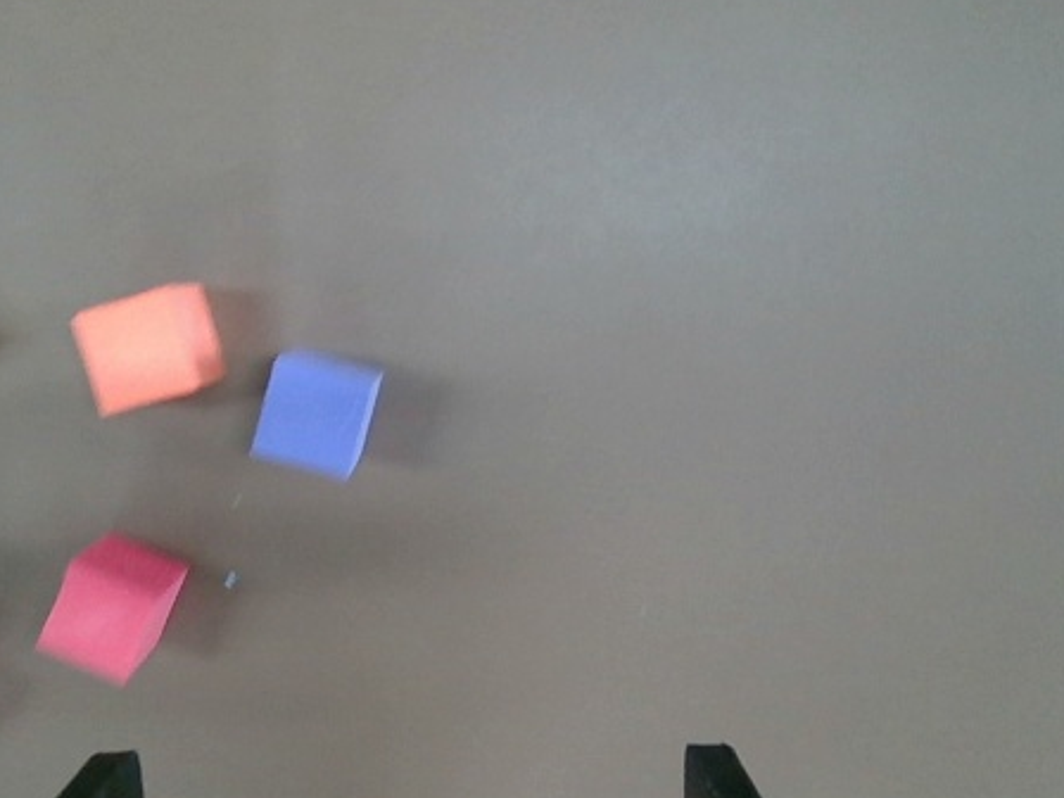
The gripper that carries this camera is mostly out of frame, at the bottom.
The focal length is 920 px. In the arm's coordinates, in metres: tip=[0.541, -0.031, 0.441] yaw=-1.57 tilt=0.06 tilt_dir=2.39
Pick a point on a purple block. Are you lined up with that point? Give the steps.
Purple block: at (317, 412)
Spot straight below the gripper: (479, 413)
Offset right in the image ≈ -0.094 m
Offset up in the image ≈ 0.010 m
Image right, in the arm's axes = (cos(yaw), sin(yaw)) = (cos(-1.57), sin(-1.57)) = (0.001, -1.000)
Image up, in the arm's axes = (-sin(yaw), cos(yaw)) = (1.000, 0.001)
Move = offset right × image right + offset up × image up = -0.094 × (0.001, -1.000) + 0.010 × (1.000, 0.001) = (0.010, 0.094) m
Goal = tip + move = (0.541, -0.031) + (0.010, 0.094) = (0.551, 0.063) m
Distance to move = √(0.010² + 0.094²) = 0.095 m
Lined up (within 0.02 m)? 0.095 ≥ 0.02, so no
